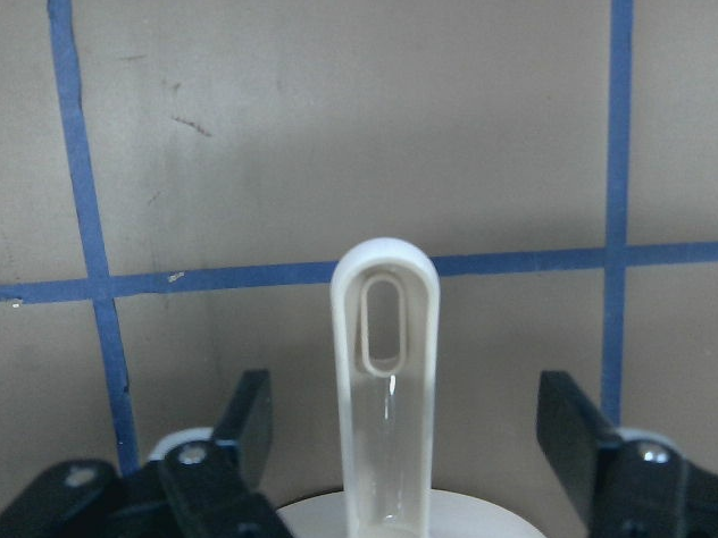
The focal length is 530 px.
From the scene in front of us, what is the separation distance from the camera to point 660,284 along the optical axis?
0.243 meters

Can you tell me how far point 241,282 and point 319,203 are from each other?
5.1 cm

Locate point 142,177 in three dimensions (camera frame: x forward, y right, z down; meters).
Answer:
(0.236, -0.097, -0.041)

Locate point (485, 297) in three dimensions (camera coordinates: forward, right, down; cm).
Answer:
(24.4, 5.9, 1.3)

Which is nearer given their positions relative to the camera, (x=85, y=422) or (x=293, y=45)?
(x=293, y=45)

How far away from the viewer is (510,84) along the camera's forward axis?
0.758ft

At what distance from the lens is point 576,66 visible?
0.230 meters

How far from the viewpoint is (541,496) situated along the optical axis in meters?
0.256

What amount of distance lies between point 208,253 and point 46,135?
8.8 centimetres

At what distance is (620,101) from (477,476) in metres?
0.187

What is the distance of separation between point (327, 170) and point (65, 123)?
11.8 cm

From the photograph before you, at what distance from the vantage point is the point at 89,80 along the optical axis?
0.231 meters

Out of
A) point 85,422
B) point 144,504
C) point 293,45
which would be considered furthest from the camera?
point 85,422

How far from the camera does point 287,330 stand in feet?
0.806

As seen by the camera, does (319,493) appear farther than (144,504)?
Yes

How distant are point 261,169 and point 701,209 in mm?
201

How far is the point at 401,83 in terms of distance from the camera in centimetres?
23.1

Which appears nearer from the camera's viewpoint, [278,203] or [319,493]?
[278,203]

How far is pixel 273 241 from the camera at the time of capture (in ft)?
0.787

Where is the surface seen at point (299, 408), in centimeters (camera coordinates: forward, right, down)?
(25.1, -2.8, 6.6)

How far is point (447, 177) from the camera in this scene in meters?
0.236

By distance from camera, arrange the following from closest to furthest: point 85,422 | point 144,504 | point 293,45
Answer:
point 144,504 → point 293,45 → point 85,422

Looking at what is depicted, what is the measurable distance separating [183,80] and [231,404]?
15.9 cm
